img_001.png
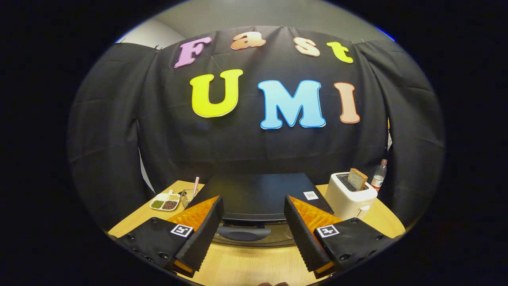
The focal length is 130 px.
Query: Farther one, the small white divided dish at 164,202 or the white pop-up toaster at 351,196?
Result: small white divided dish
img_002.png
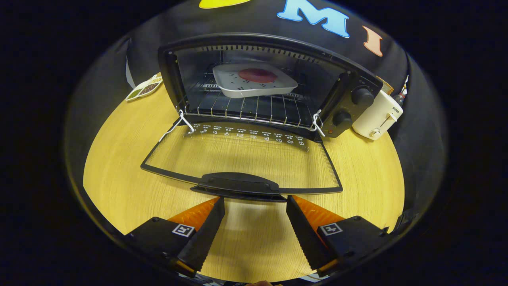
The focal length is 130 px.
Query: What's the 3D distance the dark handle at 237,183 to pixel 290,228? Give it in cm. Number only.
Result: 11.0
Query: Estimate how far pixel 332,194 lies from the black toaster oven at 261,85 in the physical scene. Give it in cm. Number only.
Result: 24.9
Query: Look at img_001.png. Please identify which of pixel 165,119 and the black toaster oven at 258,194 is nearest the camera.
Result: black toaster oven at 258,194
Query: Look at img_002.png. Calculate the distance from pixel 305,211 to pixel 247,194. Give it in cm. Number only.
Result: 6.7
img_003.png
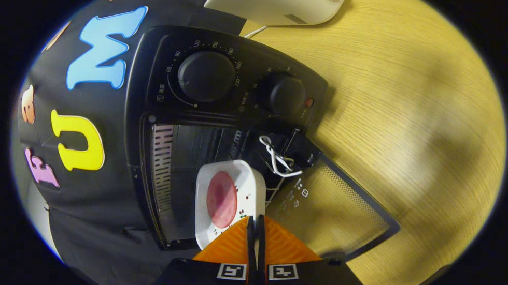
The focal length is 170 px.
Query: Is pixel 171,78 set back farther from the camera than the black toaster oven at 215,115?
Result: No.
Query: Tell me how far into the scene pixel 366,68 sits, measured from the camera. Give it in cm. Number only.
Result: 13.5
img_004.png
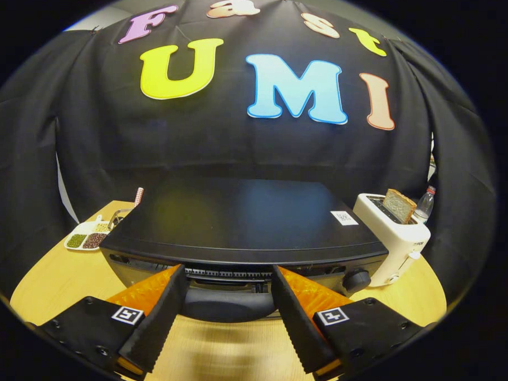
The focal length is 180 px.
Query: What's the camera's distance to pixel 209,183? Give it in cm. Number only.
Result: 29.5
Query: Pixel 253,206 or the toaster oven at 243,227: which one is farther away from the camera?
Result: pixel 253,206
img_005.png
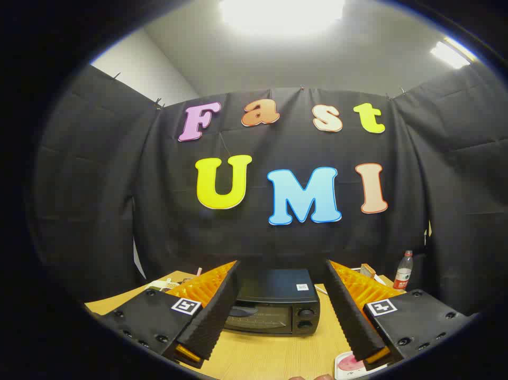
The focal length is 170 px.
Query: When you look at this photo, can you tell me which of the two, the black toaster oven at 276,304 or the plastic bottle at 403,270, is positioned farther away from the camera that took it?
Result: plastic bottle
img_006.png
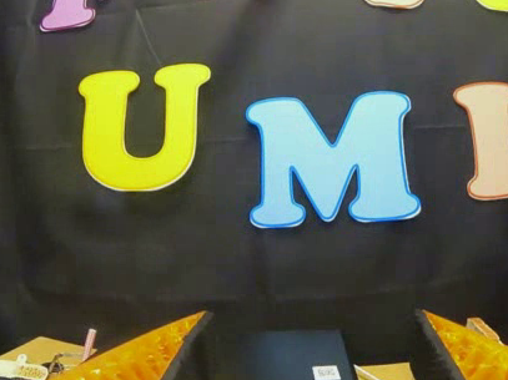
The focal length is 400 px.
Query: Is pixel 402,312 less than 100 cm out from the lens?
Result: Yes.
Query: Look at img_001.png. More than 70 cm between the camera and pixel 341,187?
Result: No.
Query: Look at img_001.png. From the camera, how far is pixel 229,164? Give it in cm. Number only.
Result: 66.7
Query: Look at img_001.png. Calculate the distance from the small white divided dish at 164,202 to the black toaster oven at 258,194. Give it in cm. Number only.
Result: 44.6
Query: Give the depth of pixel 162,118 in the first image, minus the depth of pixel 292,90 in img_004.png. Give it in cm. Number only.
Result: 13.5
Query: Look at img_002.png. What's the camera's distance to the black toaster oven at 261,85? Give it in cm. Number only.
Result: 20.1
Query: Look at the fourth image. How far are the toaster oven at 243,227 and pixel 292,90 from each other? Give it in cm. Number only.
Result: 54.5
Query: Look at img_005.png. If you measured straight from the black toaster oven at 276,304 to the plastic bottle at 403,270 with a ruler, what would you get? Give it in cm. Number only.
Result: 51.9
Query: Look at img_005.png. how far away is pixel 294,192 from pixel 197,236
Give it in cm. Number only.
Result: 56.0
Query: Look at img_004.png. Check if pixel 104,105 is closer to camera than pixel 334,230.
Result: No.
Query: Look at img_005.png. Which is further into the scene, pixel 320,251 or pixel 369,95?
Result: pixel 369,95
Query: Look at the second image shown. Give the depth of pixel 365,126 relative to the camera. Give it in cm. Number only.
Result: 24.7
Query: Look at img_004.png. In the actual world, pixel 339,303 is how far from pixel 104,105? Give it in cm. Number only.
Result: 84.9
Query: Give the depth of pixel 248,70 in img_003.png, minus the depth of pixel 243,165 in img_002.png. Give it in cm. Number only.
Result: -7.6
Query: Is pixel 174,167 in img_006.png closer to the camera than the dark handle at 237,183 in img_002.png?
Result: No.
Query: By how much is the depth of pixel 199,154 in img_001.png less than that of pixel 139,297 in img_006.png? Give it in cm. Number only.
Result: 16.3
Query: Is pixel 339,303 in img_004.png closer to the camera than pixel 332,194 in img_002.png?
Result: Yes.
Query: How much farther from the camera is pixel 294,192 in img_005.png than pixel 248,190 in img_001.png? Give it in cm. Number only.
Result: 47.8
